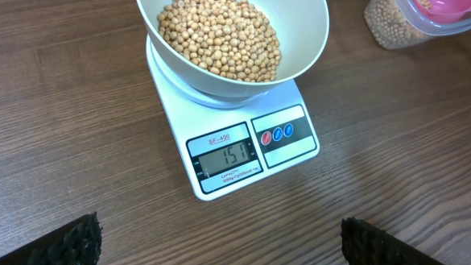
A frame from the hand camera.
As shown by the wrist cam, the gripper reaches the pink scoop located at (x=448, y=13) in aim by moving up.
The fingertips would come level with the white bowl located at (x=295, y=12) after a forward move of 0.22m.
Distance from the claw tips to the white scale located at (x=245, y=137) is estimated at 0.18m.
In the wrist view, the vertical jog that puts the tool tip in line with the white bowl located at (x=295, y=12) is 0.07m up.
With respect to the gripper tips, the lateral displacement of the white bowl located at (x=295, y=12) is 0.07m to the right.
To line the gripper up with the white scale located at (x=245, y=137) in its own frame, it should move 0.02m to the right and 0.05m down.
